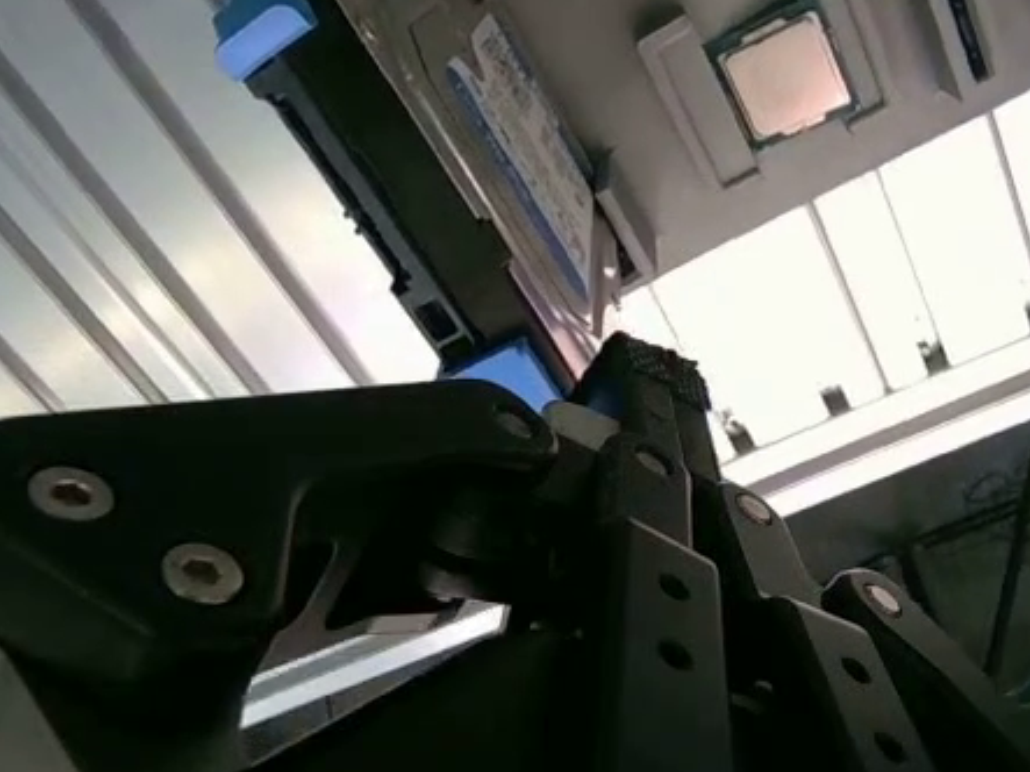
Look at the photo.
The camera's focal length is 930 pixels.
For the small silver chip at (784, 75), the width is 0.031 meters.
